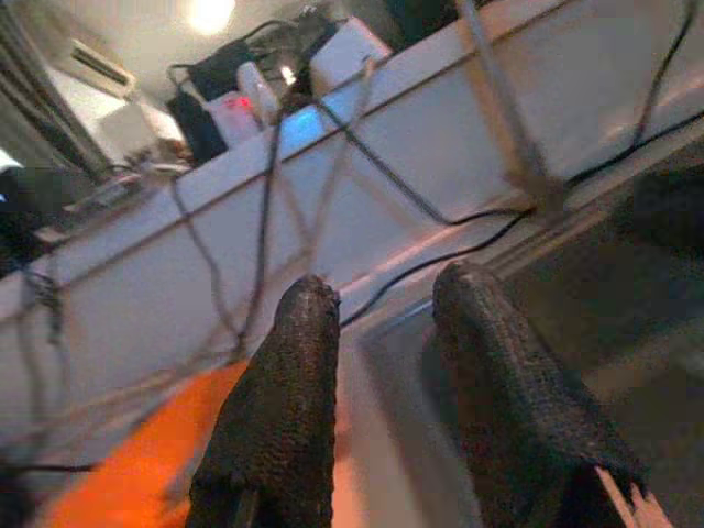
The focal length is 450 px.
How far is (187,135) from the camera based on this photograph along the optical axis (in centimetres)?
50.6

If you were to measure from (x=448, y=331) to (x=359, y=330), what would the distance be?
1.297 ft

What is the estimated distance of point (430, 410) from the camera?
0.31 meters

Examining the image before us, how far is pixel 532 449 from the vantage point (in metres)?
0.06

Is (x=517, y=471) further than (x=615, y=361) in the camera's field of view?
No

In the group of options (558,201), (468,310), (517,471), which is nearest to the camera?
(517,471)

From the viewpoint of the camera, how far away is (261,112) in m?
0.47

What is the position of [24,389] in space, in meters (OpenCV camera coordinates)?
(-0.365, 0.135, 0.484)

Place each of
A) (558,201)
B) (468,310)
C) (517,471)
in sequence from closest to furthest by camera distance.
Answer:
1. (517,471)
2. (468,310)
3. (558,201)

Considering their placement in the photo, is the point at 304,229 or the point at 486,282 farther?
the point at 304,229

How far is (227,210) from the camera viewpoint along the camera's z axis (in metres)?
0.48

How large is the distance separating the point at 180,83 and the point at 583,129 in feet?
1.55

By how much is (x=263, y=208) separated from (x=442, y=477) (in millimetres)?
313

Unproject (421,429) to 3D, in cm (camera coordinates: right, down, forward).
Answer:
(4.4, 10.9, 29.8)

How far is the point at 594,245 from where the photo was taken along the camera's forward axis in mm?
448

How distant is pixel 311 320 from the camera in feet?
0.27

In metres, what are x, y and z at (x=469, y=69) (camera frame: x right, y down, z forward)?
(0.124, -0.216, 0.483)

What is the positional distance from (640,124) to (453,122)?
0.766 ft

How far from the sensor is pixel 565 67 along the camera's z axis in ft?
1.64

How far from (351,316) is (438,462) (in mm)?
262

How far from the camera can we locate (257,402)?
0.212ft

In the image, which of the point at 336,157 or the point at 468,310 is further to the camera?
the point at 336,157

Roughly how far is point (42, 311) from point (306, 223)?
295mm
